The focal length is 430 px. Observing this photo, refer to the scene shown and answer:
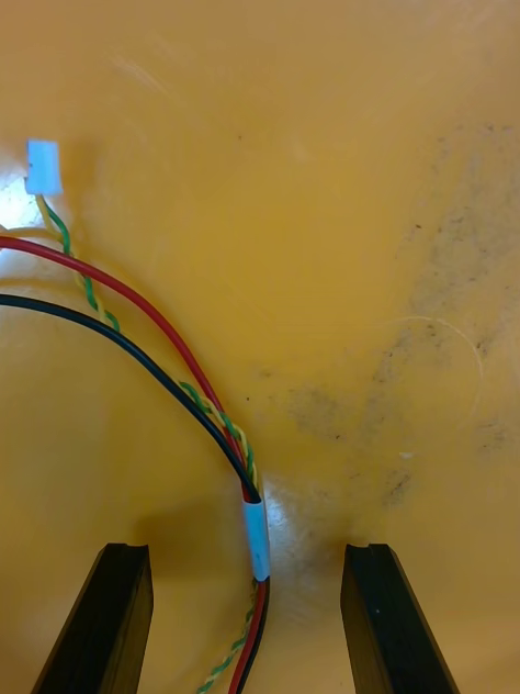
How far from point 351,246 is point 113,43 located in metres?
0.053

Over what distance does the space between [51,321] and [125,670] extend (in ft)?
0.227

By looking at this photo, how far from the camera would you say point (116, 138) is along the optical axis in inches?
2.91

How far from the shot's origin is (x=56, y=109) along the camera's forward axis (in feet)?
0.236

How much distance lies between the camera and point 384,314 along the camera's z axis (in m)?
0.087

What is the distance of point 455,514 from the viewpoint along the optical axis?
105mm

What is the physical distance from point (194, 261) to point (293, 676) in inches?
4.78

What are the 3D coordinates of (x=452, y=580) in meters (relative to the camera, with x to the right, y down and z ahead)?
(0.050, 0.061, 0.113)

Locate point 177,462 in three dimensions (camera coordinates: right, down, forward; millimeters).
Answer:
(-19, 26, 97)

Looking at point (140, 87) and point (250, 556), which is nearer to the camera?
point (140, 87)

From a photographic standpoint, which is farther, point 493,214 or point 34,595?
point 34,595

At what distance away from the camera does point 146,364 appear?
84 mm

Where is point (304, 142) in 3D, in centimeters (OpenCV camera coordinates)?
(0.8, -3.6, 7.5)

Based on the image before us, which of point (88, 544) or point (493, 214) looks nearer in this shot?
point (493, 214)

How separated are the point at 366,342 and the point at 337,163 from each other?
35 millimetres

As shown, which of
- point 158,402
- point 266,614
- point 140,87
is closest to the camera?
point 140,87

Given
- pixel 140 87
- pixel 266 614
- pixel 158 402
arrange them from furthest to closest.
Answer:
1. pixel 266 614
2. pixel 158 402
3. pixel 140 87

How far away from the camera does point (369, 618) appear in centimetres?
8.2

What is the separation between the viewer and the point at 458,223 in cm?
8.1

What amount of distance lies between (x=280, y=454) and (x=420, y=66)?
7.8 cm

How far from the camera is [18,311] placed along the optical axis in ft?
0.276

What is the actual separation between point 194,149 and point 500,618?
139mm

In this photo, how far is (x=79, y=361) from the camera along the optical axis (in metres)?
0.088
